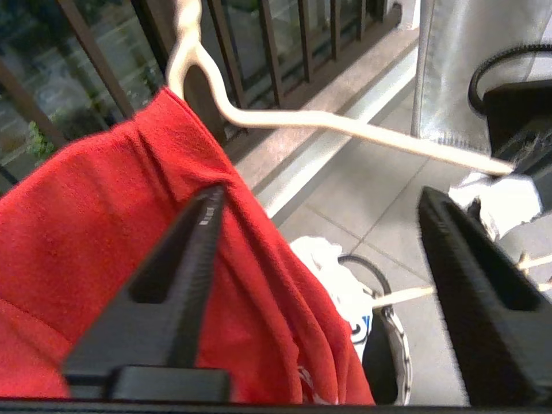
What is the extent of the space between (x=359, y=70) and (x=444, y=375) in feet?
3.024

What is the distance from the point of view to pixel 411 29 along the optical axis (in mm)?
1326

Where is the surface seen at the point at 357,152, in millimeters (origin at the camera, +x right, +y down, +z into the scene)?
(307, -205, 1393)

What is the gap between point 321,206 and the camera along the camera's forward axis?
1.262 metres

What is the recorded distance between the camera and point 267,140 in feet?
3.497

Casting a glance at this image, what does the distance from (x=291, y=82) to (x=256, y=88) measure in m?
0.129

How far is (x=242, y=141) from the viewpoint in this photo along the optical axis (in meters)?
1.004

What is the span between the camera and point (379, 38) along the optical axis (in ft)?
4.194

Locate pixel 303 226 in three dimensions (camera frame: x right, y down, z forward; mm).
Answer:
(93, 64, 1223)

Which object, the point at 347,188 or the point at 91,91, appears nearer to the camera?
the point at 91,91

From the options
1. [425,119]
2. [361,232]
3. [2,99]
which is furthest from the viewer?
[361,232]

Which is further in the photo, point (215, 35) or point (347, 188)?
point (347, 188)

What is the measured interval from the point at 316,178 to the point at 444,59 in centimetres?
63.7

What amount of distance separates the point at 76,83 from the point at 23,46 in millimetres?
97

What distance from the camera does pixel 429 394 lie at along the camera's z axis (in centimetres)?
88.3

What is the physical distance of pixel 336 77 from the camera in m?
1.183

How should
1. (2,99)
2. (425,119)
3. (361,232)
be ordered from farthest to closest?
(361,232), (425,119), (2,99)

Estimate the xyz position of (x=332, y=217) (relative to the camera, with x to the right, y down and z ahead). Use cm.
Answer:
(18.7, 3.5, 123.3)

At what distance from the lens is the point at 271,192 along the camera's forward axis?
3.657ft

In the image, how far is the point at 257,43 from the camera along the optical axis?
0.940 metres

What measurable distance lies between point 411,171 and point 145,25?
37.76 inches

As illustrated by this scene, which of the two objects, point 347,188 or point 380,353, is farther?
point 347,188

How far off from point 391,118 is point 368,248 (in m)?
0.604
